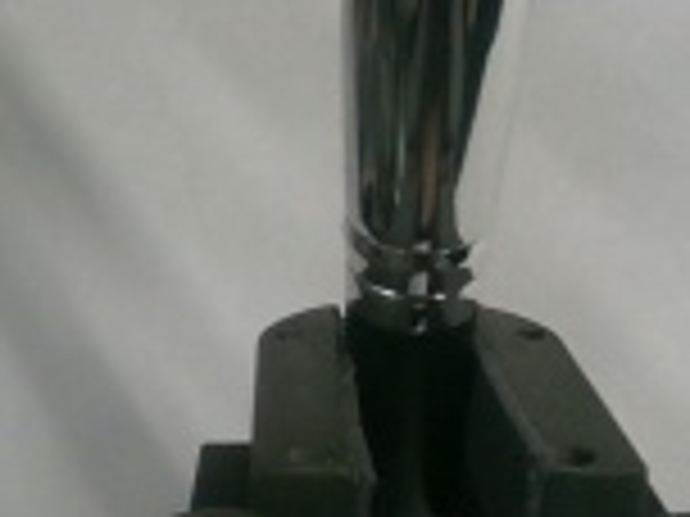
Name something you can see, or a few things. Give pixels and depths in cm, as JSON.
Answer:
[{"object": "chrome ferrule", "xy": [433, 29], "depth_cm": 7.6}]

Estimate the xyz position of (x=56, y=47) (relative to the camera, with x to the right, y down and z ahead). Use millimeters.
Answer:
(-66, -48, 228)

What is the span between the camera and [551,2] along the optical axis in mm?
236

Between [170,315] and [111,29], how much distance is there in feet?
0.253

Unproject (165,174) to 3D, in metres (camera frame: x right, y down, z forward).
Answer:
(-0.038, -0.017, 0.210)

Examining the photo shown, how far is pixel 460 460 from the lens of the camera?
97 mm

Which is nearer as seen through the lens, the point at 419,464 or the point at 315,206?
the point at 419,464

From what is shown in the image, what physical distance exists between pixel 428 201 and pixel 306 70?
14.5 centimetres

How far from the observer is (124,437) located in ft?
0.589

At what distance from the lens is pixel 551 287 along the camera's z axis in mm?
196

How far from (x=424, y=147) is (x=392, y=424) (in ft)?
0.094

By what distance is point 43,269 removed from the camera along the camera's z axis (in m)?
0.198

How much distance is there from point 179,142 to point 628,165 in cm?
9.5

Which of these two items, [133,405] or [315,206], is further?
[315,206]

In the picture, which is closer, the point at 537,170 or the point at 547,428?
the point at 547,428

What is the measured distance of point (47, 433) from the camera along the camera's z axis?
0.590ft

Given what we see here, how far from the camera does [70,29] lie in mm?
231

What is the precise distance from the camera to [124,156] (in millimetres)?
213
